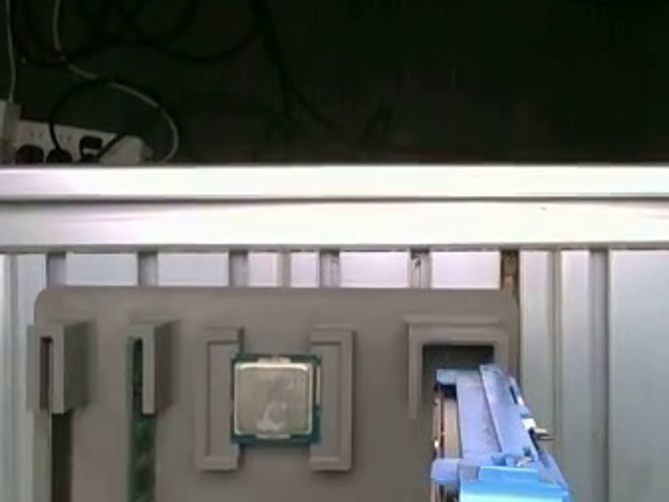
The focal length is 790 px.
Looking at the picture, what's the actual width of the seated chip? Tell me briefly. Probably around 35 millimeters.
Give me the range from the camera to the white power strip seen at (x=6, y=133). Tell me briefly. Roughly 1133 millimeters.
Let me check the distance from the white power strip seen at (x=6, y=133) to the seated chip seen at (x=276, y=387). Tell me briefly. roughly 1015 millimeters
